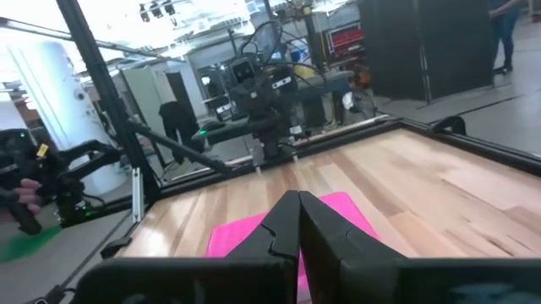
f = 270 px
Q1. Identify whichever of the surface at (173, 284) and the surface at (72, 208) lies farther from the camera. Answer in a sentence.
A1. I think the surface at (72, 208).

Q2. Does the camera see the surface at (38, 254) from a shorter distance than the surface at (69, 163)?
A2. No.

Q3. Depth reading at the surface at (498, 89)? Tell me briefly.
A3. 369 cm or so.

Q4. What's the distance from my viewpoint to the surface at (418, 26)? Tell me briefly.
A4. Estimated at 355 cm.

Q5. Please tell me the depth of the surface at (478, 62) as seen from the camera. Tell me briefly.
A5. About 365 cm from the camera.

